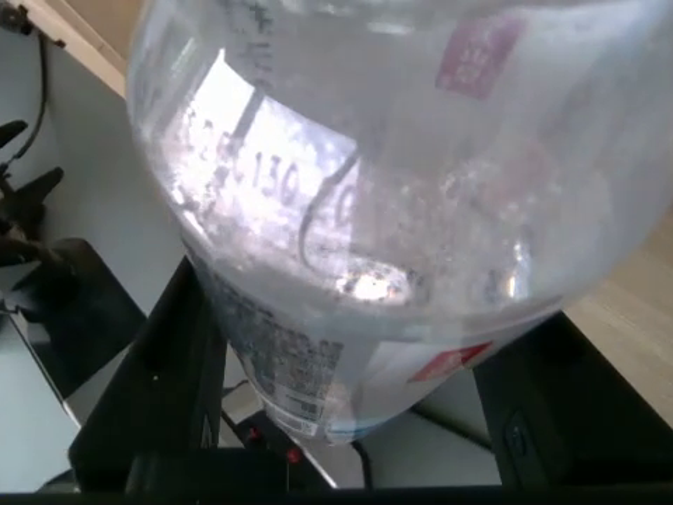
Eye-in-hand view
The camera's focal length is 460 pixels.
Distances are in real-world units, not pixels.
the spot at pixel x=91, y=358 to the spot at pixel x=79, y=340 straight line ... 3.7 cm
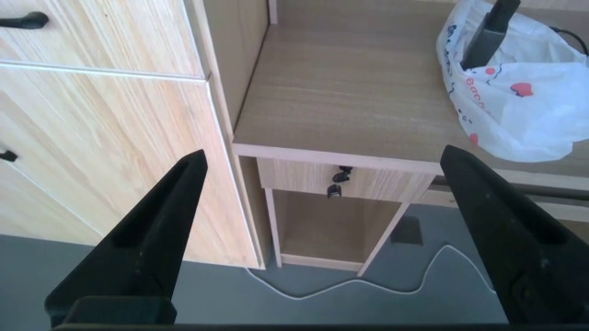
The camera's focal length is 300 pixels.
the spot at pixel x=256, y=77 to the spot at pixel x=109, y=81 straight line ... 23.3 cm
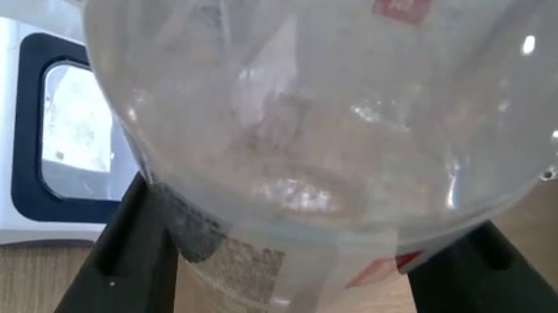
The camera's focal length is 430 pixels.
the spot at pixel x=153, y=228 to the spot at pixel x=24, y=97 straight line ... 12.4 cm
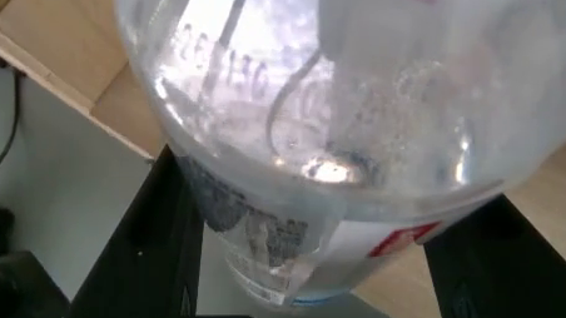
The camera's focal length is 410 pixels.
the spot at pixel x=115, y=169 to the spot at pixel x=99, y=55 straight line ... 110.3 cm
